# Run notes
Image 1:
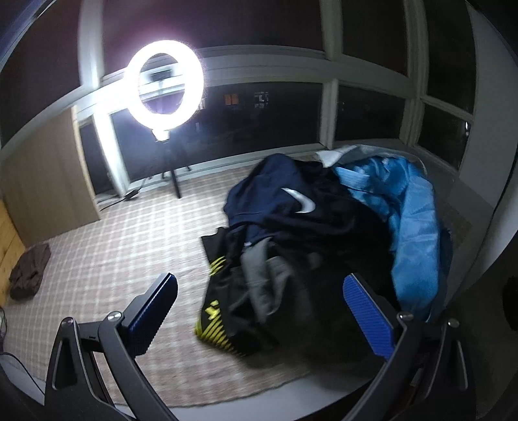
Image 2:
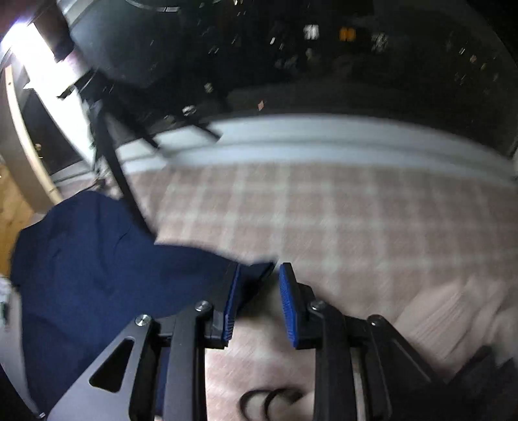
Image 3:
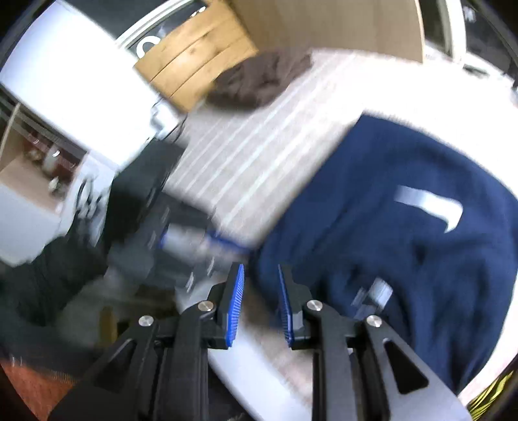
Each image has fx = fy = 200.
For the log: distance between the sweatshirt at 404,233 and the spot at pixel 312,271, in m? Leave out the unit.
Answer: 0.10
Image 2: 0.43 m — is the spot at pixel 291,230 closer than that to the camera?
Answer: Yes
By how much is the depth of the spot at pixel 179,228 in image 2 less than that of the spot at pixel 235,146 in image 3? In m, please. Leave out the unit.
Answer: 0.13
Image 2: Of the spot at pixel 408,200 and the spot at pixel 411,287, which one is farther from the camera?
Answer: spot at pixel 408,200
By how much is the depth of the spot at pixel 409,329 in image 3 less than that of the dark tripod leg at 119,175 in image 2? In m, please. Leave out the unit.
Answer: 0.05
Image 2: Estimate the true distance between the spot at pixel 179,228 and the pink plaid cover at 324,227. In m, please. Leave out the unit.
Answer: 0.15
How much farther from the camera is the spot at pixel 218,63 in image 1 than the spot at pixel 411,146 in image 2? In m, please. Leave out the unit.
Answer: 0.28
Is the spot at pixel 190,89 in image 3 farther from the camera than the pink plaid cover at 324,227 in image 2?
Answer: Yes
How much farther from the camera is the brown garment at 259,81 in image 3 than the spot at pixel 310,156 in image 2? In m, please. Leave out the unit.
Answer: 0.12
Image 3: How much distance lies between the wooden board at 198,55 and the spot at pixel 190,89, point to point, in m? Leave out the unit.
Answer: 0.12
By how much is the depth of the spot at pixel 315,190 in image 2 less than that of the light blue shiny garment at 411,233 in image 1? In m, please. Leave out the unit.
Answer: 0.04
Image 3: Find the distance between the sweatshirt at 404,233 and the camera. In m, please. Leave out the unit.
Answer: 0.15
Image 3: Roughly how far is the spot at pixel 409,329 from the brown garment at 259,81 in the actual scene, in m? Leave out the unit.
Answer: 0.45
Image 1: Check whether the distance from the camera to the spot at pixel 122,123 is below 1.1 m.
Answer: Yes
